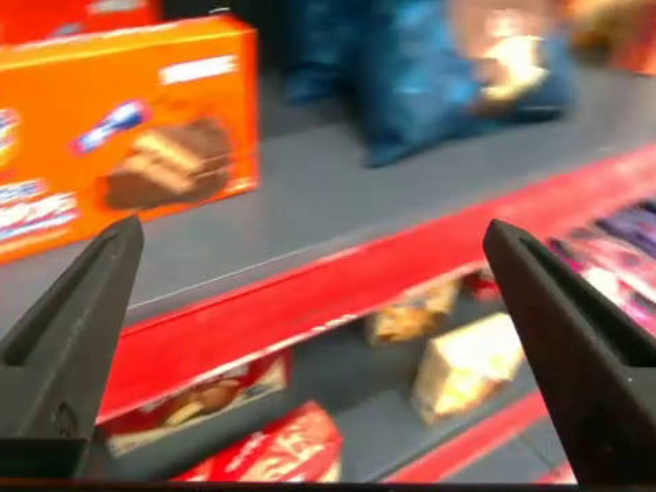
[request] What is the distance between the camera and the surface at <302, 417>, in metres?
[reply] 0.51 metres
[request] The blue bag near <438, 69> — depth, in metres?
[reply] 0.32 metres
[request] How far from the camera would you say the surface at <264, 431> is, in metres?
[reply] 0.51 metres
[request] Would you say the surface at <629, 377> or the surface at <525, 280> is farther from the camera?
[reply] the surface at <525, 280>
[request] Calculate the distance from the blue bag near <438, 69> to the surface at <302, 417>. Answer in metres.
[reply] 0.39 metres
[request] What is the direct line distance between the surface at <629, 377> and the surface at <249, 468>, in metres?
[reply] 0.46 metres
